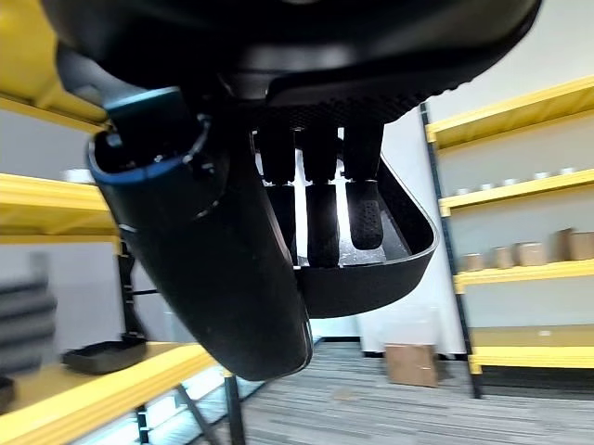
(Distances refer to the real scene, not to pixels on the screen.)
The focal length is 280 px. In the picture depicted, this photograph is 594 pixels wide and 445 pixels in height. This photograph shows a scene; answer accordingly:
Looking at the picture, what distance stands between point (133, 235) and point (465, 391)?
6.254 feet

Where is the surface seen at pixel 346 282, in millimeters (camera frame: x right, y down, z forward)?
(18, 19, 101)

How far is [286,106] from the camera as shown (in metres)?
0.063

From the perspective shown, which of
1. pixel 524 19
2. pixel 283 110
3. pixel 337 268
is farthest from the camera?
pixel 337 268

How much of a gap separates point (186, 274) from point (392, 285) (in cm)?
7.4

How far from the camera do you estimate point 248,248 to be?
70mm

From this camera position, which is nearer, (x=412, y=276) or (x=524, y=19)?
(x=524, y=19)

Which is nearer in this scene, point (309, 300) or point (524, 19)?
point (524, 19)

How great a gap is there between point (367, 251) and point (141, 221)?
10.6 centimetres

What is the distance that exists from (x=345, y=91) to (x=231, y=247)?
4.2 centimetres

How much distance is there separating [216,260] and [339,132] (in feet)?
0.300

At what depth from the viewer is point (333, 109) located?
0.068 meters

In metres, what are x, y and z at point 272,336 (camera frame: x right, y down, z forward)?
(-0.007, 0.033, 0.088)

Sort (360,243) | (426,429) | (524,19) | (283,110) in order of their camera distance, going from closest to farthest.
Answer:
(524,19)
(283,110)
(360,243)
(426,429)

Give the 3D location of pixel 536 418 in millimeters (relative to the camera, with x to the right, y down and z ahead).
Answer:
(1035, 817, 1192)

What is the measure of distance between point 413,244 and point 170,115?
4.85 inches

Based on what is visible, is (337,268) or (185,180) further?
(337,268)

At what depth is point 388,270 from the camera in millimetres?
102

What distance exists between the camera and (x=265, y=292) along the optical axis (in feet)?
0.257

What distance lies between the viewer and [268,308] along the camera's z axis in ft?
0.267

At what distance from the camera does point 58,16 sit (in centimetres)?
4.1

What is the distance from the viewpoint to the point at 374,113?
0.073 m

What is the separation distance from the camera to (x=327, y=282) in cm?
9.9
